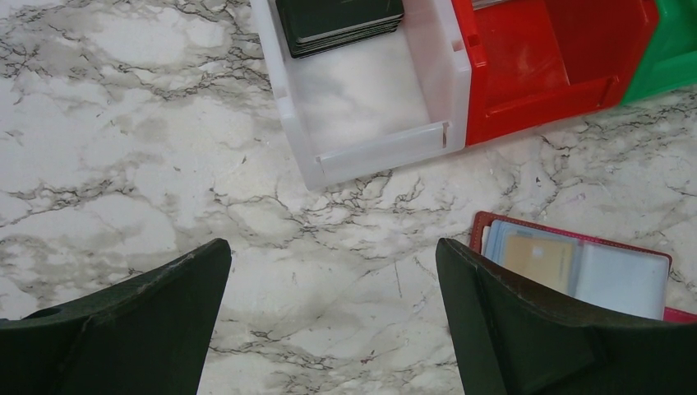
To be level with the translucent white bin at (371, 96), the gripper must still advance 0.17 metres.
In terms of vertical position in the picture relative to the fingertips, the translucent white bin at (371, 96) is further up.
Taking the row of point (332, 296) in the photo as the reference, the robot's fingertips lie above it.
